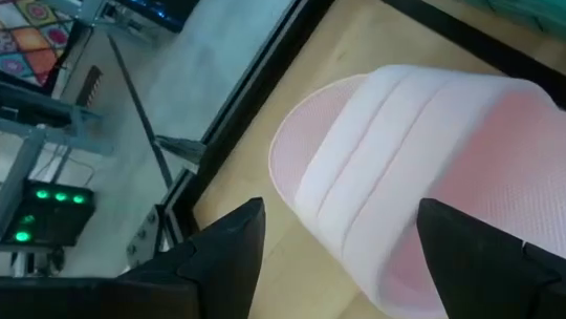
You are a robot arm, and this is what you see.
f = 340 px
Report the point-to-point distance between the surface at [109, 245] and the surface at [521, 163]. Roughly is fine. Answer: 282 cm
Please give distance of the surface at [225, 245] from the surface at [35, 105]. Roughly is fine. Answer: 391 cm
How much distance separates the camera from the surface at [565, 255]? Roughly is fine. Answer: 10 cm
Give the depth of the surface at [35, 105] relative to the camera. Roughly is fine. Answer: 324 cm
how far away is the surface at [521, 163] from the camera in this shot
Roughly is fine. Answer: 12 cm
Distance of the surface at [109, 245] from the lens? Roughly is fine. Answer: 253 cm
How far from the camera would you say the surface at [547, 170] is? Roughly is fine. Answer: 11 cm
Which is the more distant of the surface at [16, 183] and the surface at [225, 245]? Answer: The surface at [16, 183]
